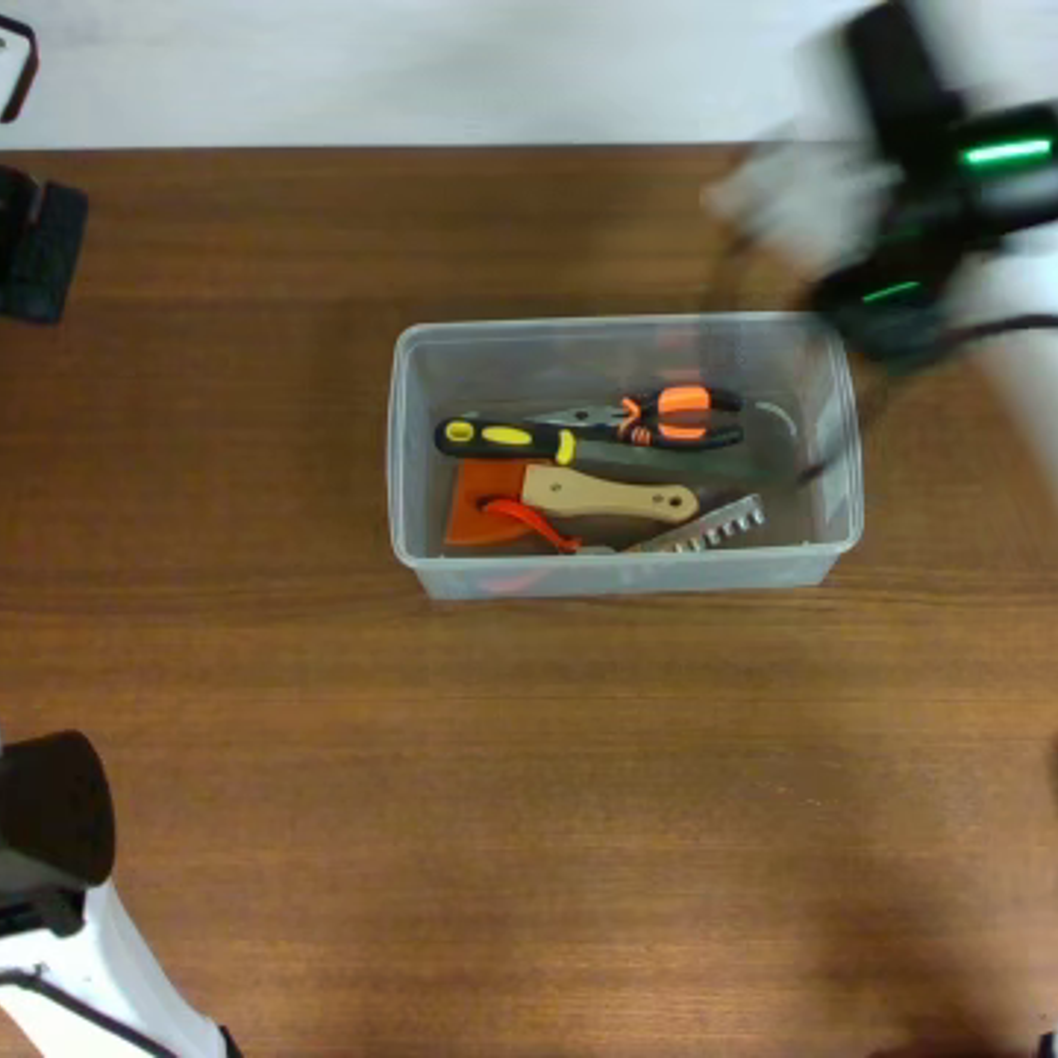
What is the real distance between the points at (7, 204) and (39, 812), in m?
0.292
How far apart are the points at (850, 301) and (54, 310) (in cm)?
39.9
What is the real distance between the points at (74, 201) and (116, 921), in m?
0.336
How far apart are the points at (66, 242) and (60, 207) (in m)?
0.018
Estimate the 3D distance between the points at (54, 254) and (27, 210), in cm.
2.6
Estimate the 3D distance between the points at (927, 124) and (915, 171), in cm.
5.5
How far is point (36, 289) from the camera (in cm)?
63.6
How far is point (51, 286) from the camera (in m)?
0.637
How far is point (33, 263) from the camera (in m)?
0.635
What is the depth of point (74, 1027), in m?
0.577
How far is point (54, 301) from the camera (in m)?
0.639
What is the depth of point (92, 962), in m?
0.556
